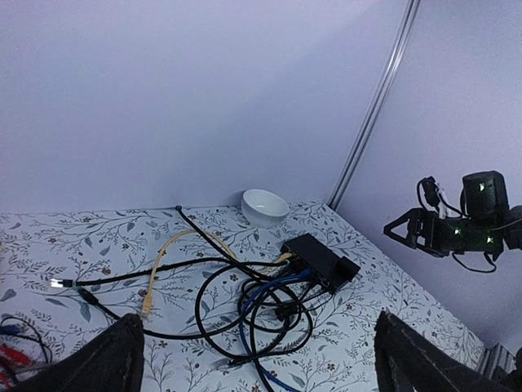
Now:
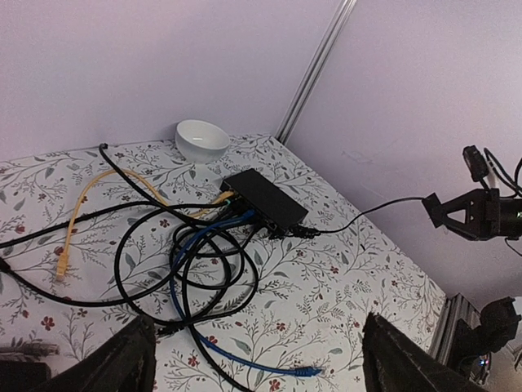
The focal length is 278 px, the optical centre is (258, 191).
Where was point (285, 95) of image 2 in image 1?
[336, 165]
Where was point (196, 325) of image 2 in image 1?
[260, 361]
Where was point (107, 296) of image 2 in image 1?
[184, 332]
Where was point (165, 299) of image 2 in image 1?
[235, 338]
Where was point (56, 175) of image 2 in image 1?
[137, 229]
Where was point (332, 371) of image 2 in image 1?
out of view
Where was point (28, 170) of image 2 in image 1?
[111, 222]
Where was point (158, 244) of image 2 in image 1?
[229, 294]
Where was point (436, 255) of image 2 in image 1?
[476, 308]
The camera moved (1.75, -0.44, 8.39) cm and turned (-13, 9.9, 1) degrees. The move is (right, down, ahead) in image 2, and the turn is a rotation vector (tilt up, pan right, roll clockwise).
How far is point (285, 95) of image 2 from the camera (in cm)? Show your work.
Same point in image 1: (336, 165)
Lens distortion: small
Without the rotation = (336, 165) rotated by (13, -9.9, -1) degrees = (287, 100)
Shift in y = 100 - 95 = 5 px, too small to triangulate
Estimated depth ≈ 79.8 cm
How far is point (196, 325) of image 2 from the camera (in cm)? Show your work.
Same point in image 1: (260, 361)
Lens distortion: too large to triangulate
Estimated depth ≈ 31.3 cm
